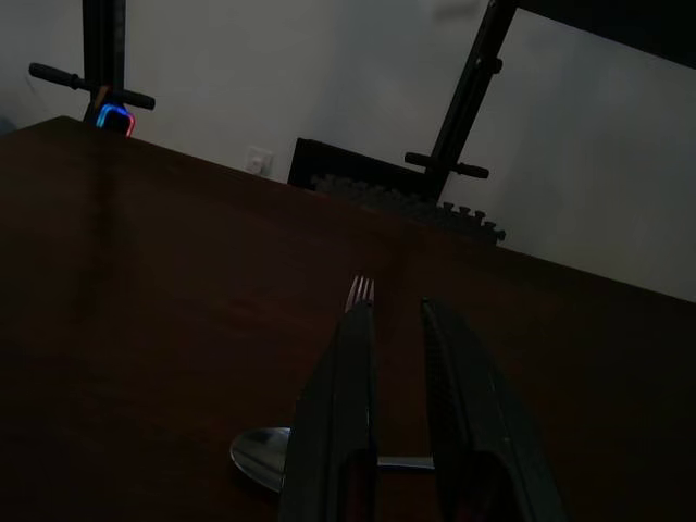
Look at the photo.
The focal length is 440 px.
Measured from the camera, the closer of the spot at (99,79) and the spot at (294,282) is the spot at (294,282).
From the viewpoint of this photo, the fork seen at (359,291) is 15.2 inches away.
Relative to the spot at (99,175), the spot at (477,46) is further back by 25.0 inches.
From the viewpoint of this photo, the spot at (518,402) is 3.1 inches away.
Of the spot at (270,475) and the spot at (280,275), the camera is closer to the spot at (270,475).
